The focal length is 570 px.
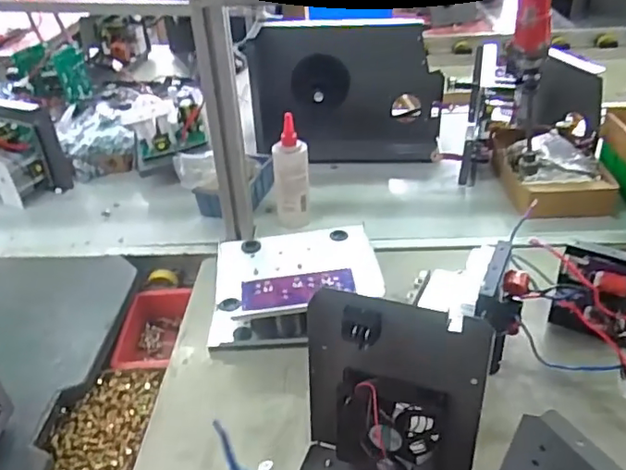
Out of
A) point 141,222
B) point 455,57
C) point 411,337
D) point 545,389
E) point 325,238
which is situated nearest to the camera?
point 411,337

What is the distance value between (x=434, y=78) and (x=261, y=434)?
719mm

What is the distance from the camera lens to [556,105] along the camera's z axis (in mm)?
1053

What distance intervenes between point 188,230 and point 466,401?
1.944 feet

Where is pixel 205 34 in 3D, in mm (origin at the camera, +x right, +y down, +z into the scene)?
(-133, -249, 703)

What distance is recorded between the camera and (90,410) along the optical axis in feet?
2.130

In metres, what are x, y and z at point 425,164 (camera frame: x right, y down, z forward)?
(0.210, -0.131, 1.051)

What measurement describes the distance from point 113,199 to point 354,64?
0.502 metres

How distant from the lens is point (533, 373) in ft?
2.076

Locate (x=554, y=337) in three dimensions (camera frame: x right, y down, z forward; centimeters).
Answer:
(29.0, 12.3, 68.1)

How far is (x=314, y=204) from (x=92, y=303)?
1.273 feet

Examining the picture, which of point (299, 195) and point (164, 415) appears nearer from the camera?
point (164, 415)

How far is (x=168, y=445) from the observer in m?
0.582

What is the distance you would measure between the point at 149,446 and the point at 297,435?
0.152 meters

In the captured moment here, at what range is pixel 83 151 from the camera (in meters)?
1.065

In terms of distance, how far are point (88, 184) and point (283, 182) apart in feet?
1.486

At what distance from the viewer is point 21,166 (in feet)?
3.218

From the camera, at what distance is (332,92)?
1055mm

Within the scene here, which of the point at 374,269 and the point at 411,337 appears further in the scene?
the point at 374,269

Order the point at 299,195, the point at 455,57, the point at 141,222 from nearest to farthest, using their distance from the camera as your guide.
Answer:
the point at 299,195, the point at 141,222, the point at 455,57

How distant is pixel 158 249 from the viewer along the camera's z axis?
871 millimetres

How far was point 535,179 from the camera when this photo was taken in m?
0.887

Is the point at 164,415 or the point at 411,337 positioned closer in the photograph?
the point at 411,337
